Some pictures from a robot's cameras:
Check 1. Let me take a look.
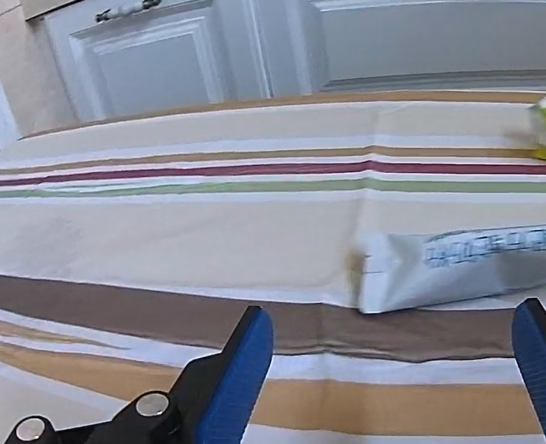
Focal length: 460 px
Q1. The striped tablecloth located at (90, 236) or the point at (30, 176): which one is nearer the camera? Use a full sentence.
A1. Of the striped tablecloth located at (90, 236) and the point at (30, 176), nearest the camera position is the striped tablecloth located at (90, 236).

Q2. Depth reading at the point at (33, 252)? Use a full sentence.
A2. The point at (33, 252) lies at roughly 30.7 centimeters from the camera.

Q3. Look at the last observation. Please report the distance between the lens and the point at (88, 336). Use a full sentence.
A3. The distance between the lens and the point at (88, 336) is 23.0 centimeters.

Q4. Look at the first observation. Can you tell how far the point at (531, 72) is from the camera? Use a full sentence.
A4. From the lens, the point at (531, 72) is about 59.2 centimeters away.

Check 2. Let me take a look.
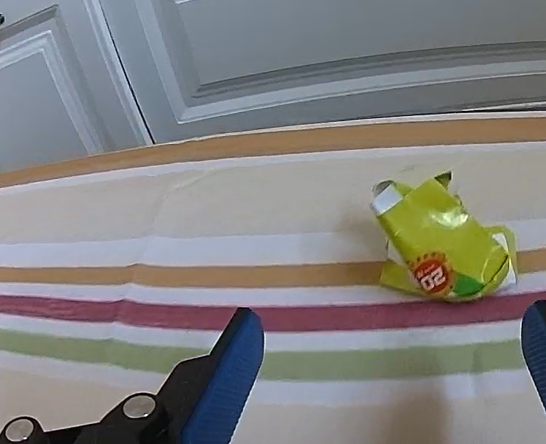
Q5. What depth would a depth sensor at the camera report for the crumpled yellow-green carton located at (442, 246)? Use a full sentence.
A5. As far as I can tell, the crumpled yellow-green carton located at (442, 246) is 14.4 centimeters from the camera.

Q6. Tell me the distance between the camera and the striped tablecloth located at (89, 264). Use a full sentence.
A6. The camera is separated from the striped tablecloth located at (89, 264) by 22.0 centimeters.

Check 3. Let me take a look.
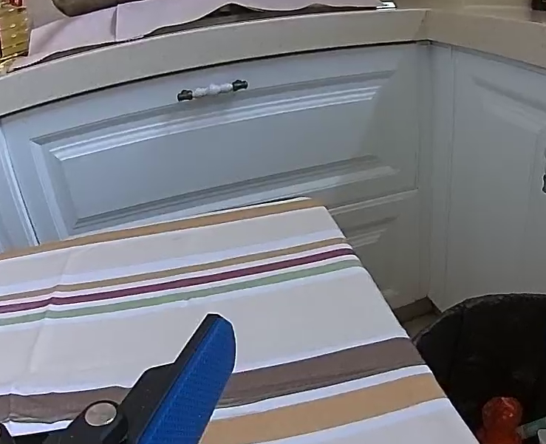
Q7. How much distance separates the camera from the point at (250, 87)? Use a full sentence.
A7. From where the picture was taken, the point at (250, 87) is about 75.2 centimeters away.

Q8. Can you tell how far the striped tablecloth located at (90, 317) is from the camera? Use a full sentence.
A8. From where the picture was taken, the striped tablecloth located at (90, 317) is about 37.1 centimeters away.

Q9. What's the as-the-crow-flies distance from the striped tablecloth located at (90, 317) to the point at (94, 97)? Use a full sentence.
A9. The straight-line distance between the striped tablecloth located at (90, 317) and the point at (94, 97) is 45.4 centimeters.

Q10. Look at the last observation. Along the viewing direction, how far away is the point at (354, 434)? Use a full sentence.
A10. The distance from the camera to the point at (354, 434) is 23.7 centimeters.

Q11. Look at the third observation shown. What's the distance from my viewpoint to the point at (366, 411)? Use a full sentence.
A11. The distance between the lens and the point at (366, 411) is 24.9 centimeters.

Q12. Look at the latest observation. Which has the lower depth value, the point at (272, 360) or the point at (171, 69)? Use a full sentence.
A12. Looking at the point at (272, 360) and the point at (171, 69), what sits nearer the lens is the point at (272, 360).

